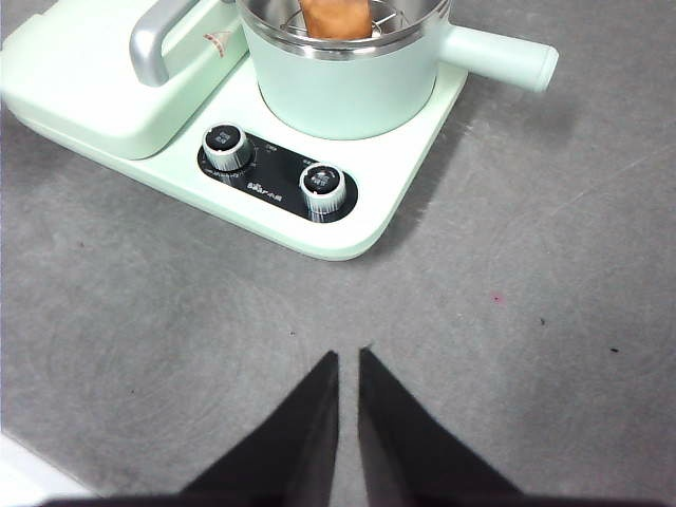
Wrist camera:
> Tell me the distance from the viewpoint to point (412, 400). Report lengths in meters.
The distance from the camera to point (412, 400) is 0.095 m.
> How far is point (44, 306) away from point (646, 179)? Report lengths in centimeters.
The actual distance between point (44, 306) and point (646, 179) is close to 51.9 cm.
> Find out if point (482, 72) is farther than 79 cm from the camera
nope
